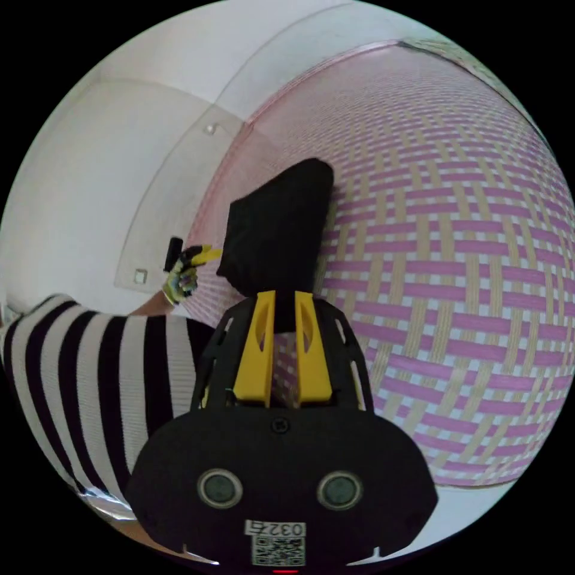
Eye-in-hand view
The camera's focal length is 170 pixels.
Of the spot at pixel (347,427) and the spot at pixel (382,412), the one in front from the camera's view is the spot at pixel (347,427).
The distance from the camera to the spot at pixel (312,433) is 41 millimeters.
From the viewpoint of this photo, the spot at pixel (286,418) is 46 millimeters away.
